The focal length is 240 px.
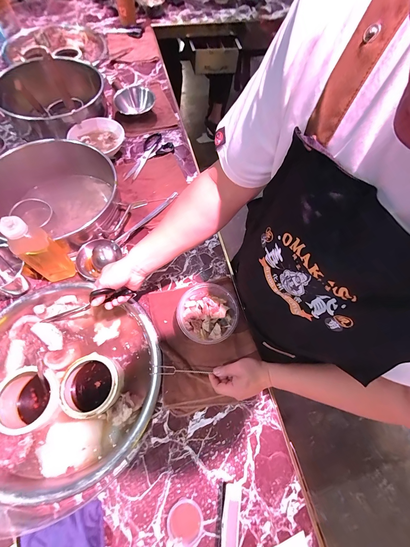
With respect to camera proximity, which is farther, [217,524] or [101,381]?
[101,381]

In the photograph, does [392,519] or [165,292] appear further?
[392,519]

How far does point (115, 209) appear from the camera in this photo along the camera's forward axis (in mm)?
685

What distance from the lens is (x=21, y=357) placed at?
57.7cm

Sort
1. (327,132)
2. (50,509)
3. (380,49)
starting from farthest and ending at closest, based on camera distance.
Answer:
(50,509) → (327,132) → (380,49)

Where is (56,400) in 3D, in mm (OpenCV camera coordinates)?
(-319, 272, 516)

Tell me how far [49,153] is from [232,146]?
63.6 centimetres

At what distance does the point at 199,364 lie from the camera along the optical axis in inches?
22.06

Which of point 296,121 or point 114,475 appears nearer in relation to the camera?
point 296,121

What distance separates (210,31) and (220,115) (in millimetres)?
509

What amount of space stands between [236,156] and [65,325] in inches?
21.83

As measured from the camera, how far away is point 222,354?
22.59 inches

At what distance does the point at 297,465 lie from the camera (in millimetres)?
497

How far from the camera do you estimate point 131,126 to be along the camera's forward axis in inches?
34.51

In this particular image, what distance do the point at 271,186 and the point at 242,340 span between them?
0.395m

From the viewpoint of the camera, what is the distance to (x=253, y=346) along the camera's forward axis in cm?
58.2

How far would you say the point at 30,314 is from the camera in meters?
0.621

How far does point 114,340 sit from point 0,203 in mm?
557

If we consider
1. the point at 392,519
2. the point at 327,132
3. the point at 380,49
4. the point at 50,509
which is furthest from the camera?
the point at 392,519

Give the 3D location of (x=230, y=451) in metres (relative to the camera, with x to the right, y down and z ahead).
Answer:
(0.052, 0.368, 0.496)

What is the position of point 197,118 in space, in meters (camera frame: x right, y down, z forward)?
(-0.076, -1.469, 2.273)

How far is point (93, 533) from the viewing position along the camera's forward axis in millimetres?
412

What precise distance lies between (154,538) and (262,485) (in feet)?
0.718
